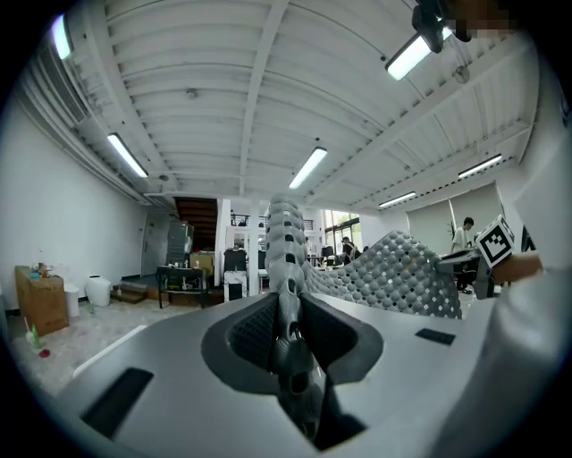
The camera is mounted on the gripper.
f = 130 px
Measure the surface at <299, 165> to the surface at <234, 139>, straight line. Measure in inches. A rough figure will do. roughly 50 inches
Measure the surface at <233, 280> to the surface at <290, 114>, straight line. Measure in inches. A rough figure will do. roughly 114 inches
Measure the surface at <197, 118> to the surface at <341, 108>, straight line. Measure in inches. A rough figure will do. roughly 71 inches
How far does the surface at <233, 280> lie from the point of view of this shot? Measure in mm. roughly 2467 millimetres
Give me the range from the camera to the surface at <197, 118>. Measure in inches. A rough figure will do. roughly 49 inches
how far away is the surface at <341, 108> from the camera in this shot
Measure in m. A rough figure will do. roughly 1.25 metres
